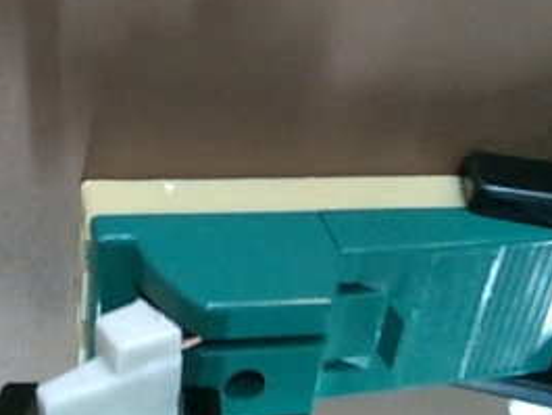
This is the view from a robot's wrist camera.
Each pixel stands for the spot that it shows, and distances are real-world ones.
Between the point at (155,409) and the point at (446,270), the distance is 0.072 metres.
Measured from the camera, the point at (61,365) is 0.208 metres away.
The camera sees the point at (286,186) at a depth of 0.193 metres.
